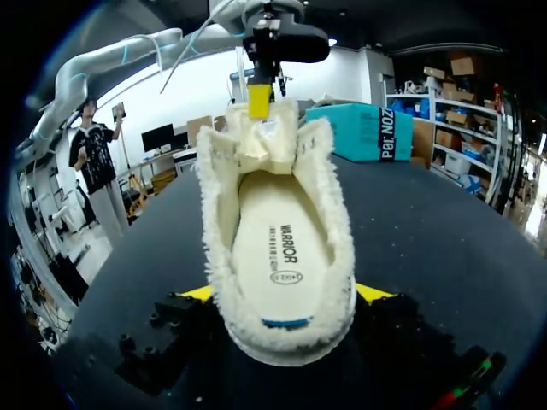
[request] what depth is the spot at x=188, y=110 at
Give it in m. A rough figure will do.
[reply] Roughly 2.46 metres from the viewpoint.
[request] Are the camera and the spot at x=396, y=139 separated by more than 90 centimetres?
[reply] no
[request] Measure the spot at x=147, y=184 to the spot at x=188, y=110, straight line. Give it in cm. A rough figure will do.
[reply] Just about 166 centimetres.
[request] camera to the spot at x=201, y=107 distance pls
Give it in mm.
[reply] Estimated at 2490 millimetres.
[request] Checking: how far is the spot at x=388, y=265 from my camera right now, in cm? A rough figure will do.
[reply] Its depth is about 13 centimetres.
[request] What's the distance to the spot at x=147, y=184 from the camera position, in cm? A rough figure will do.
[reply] Looks like 279 centimetres.
